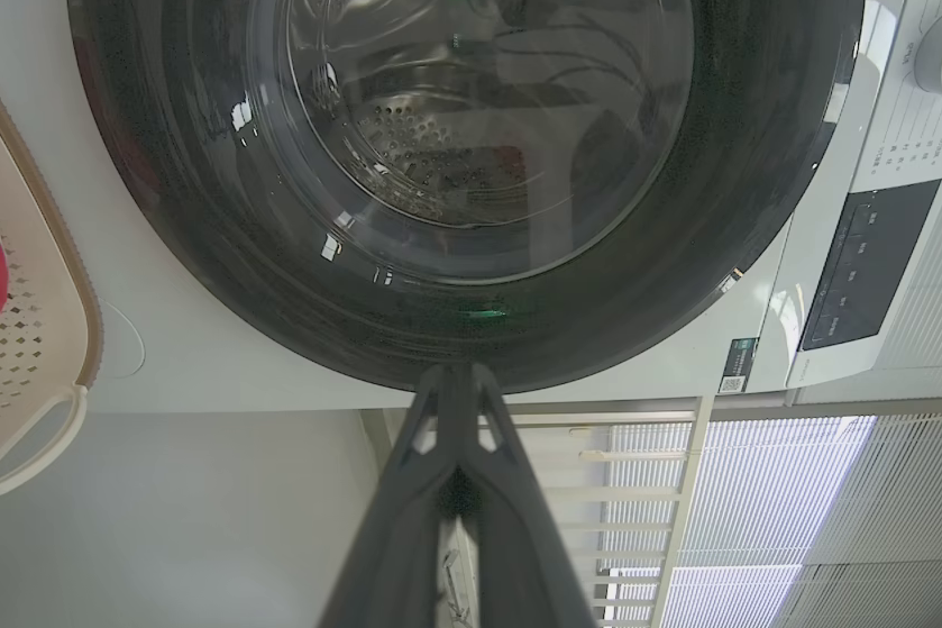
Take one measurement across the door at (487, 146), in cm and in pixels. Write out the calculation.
Real size: about 49.0 cm
Endpoints: (106, 146), (826, 146)
Size in the image = 826 - 106 = 720 px
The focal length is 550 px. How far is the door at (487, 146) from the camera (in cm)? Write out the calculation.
Depth = focal length * real size / size in the image = 550 * 49.0 / 720 = 37.4 cm
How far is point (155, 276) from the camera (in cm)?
48.4
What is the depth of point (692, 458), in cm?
179.4
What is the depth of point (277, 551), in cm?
112.2
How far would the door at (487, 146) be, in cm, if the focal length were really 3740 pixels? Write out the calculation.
Depth = focal length * real size / size in the image = 3740 * 49.0 / 720 = 254.5 cm
